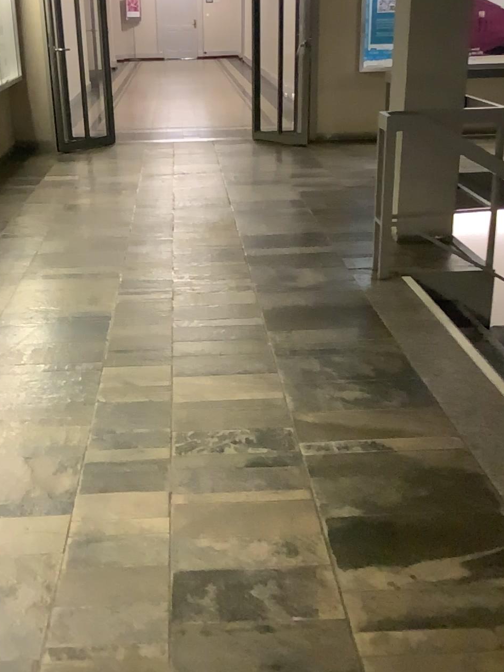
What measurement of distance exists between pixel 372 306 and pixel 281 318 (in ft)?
1.70

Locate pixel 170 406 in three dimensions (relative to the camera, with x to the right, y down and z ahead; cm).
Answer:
(-32, 27, 329)

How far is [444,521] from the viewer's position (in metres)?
2.57

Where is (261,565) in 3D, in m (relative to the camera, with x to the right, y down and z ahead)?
(0.03, 0.64, 2.37)

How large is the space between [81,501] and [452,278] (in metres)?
2.83

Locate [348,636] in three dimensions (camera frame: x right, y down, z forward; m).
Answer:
(0.24, 0.74, 2.10)

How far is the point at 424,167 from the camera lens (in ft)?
15.7

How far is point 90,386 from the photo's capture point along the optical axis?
3.46 metres

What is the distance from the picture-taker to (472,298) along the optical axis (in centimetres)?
478

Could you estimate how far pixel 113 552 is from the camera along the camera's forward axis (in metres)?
2.41

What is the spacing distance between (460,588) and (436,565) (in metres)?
0.11

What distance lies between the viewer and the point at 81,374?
357 cm

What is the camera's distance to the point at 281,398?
337 cm

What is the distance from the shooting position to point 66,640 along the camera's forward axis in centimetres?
207

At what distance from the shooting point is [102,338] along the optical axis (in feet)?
13.0
